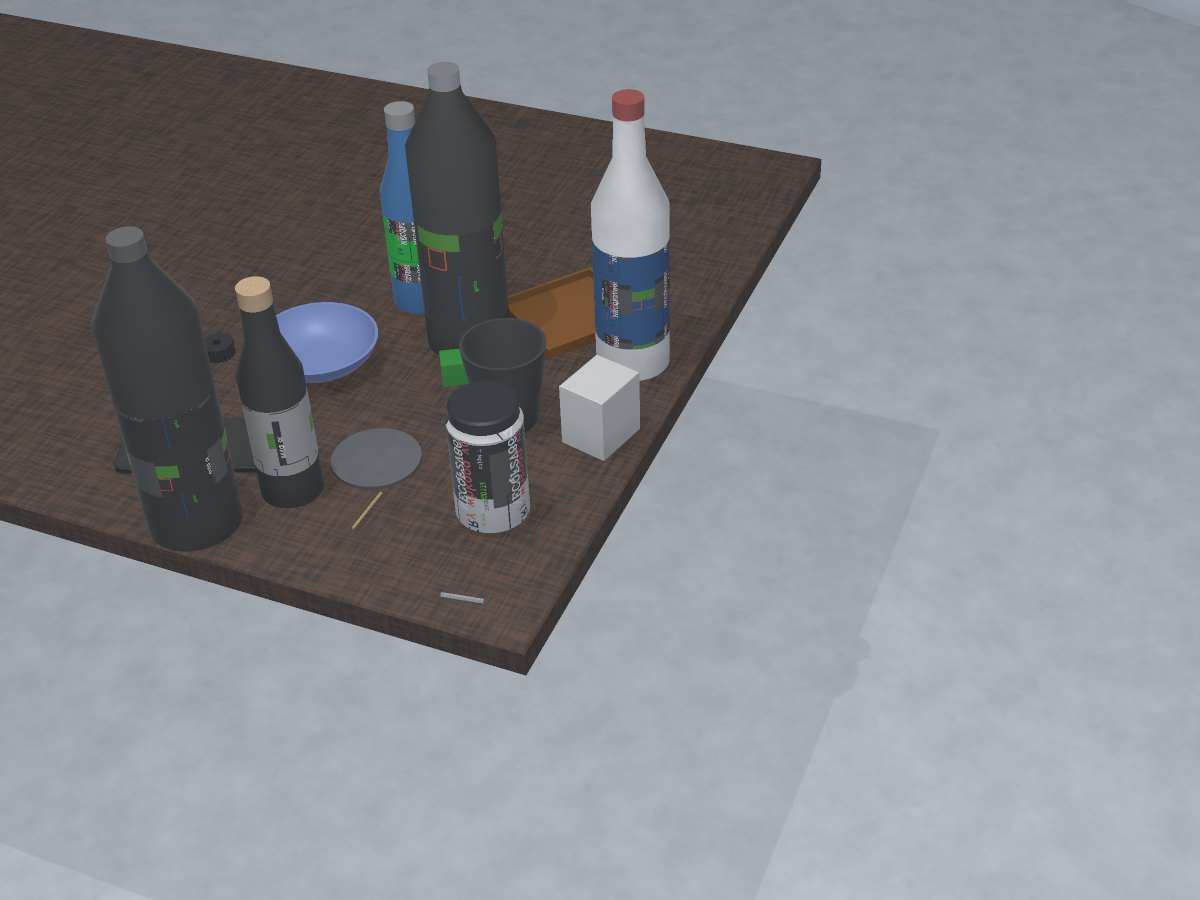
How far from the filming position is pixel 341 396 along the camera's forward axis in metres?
1.668

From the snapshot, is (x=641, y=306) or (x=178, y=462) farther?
(x=641, y=306)

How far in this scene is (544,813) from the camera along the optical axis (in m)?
2.056

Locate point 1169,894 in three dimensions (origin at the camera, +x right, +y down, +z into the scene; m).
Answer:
(0.674, 0.526, 1.940)

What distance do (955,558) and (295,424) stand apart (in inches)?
47.74

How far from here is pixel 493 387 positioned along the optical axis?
1457 millimetres

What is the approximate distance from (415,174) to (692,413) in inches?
45.08

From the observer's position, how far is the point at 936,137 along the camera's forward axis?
331.4 centimetres

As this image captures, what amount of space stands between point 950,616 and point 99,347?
4.382 feet

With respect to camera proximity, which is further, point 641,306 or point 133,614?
point 133,614

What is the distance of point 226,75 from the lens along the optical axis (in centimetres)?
221.4

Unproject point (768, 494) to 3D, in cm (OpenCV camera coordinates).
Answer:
(25.7, 6.8, 250.2)

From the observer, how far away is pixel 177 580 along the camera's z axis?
239.4 centimetres

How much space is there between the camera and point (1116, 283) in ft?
9.527

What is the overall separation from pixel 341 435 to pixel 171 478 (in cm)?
21.9

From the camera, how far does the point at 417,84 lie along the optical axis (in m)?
3.551
